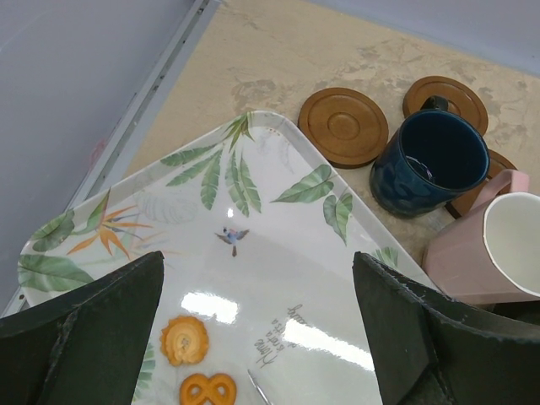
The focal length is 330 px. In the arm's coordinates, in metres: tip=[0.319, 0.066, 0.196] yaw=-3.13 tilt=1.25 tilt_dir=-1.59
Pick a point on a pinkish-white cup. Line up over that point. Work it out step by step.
Pinkish-white cup: pixel (483, 259)
Going straight down, the gripper lands at: (246, 305)
Error right in the picture: about 0.174 m
Error up in the picture: about 0.024 m
Picture right, in the arm's axes = (cos(yaw), sin(yaw)) = (cos(-3.13), sin(-3.13)) = (-1.000, -0.012)
Picture up, in the arm's axes = (-sin(yaw), cos(yaw)) = (0.012, -1.000)
Move = error right * picture right + error up * picture up = 0.174 * (-1.000, -0.012) + 0.024 * (0.012, -1.000) = (-0.174, -0.026) m
Goal = tip + move = (0.319, 0.066) + (-0.174, -0.026) = (0.145, 0.040) m
Length of the move = sqrt((-0.174)^2 + (-0.026)^2) = 0.176 m
Lined up to begin with (within 0.02 m)? 0.176 >= 0.02, so no
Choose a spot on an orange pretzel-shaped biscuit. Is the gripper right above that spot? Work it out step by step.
Orange pretzel-shaped biscuit: pixel (197, 390)
Going straight down, the gripper lands at: (246, 305)
Error right in the picture: about -0.038 m
Error up in the picture: about -0.070 m
Picture right, in the arm's axes = (cos(yaw), sin(yaw)) = (cos(-3.13), sin(-3.13)) = (-1.000, -0.012)
Picture up, in the arm's axes = (-sin(yaw), cos(yaw)) = (0.012, -1.000)
Move = error right * picture right + error up * picture up = -0.038 * (-1.000, -0.012) + (-0.070) * (0.012, -1.000) = (0.037, 0.070) m
Goal = tip + move = (0.319, 0.066) + (0.037, 0.070) = (0.356, 0.136) m
Length of the move = sqrt(0.037^2 + 0.070^2) = 0.079 m
Lined up (within 0.02 m)? 0.079 >= 0.02, so no
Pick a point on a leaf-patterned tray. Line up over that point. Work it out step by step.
Leaf-patterned tray: pixel (256, 224)
Going straight down, the gripper lands at: (246, 305)
Error right in the picture: about 0.008 m
Error up in the picture: about 0.081 m
Picture right, in the arm's axes = (cos(yaw), sin(yaw)) = (cos(-3.13), sin(-3.13)) = (-1.000, -0.012)
Picture up, in the arm's axes = (-sin(yaw), cos(yaw)) = (0.012, -1.000)
Move = error right * picture right + error up * picture up = 0.008 * (-1.000, -0.012) + 0.081 * (0.012, -1.000) = (-0.007, -0.081) m
Goal = tip + move = (0.319, 0.066) + (-0.007, -0.081) = (0.312, -0.015) m
Length of the move = sqrt((-0.007)^2 + (-0.081)^2) = 0.081 m
Lined up to begin with (within 0.02 m)? 0.081 >= 0.02, so no
